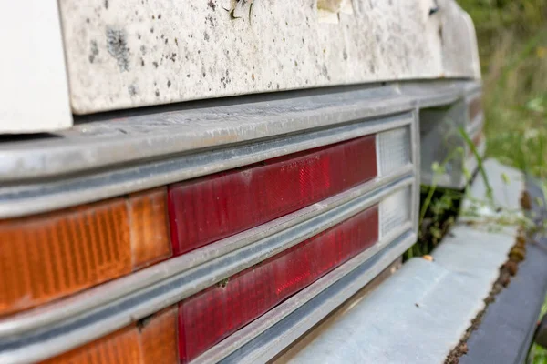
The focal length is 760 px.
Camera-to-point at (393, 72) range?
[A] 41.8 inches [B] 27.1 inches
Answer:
A
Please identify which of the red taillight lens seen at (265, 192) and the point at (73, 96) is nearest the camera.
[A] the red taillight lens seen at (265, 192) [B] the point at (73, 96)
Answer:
B
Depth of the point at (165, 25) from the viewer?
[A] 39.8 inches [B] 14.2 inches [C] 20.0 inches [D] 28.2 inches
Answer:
D
